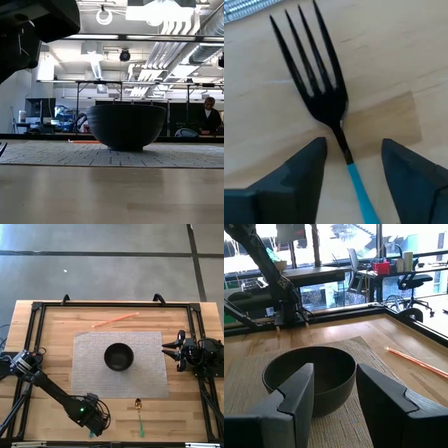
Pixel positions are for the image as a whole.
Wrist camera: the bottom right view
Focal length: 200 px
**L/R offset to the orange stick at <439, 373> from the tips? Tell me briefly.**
Just about 23.0cm right.

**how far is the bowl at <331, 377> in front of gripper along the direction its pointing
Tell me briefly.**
22.5cm from the fingertips.

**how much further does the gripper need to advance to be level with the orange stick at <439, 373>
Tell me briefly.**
The orange stick at <439, 373>: 25.0cm.

